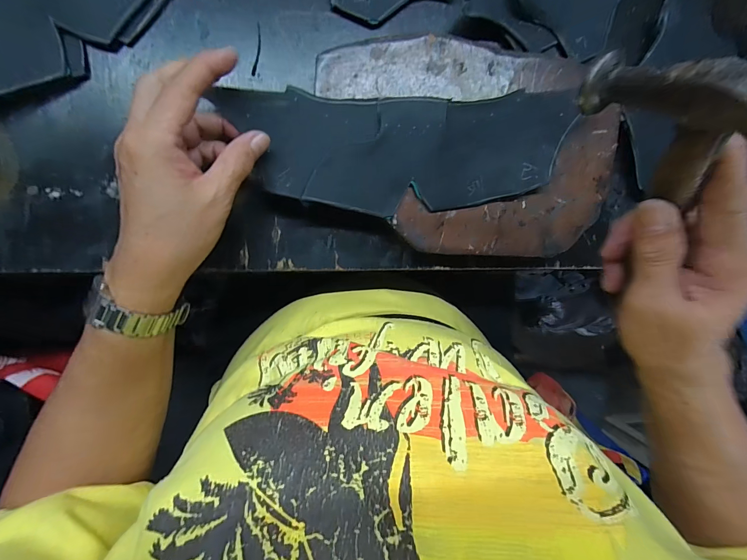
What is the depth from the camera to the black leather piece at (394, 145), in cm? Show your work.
Edge pixels: (220, 114), (580, 116)
True size across the view ≈ 28.8 cm
Apparent size = √((580 - 220)² + (116 - 114)²) = 360 px
Focal length ≈ 340 px
Distance = focal length · true size / apparent size = 340 · 28.8 / 360 = 27.2 cm
